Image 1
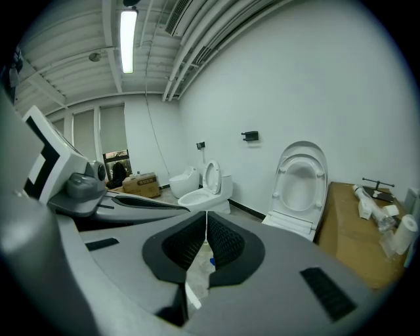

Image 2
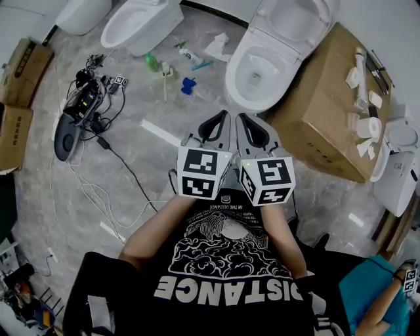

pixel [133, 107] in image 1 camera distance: 208cm.
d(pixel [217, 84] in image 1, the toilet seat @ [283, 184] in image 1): 164cm.
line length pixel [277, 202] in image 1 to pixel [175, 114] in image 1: 314cm.
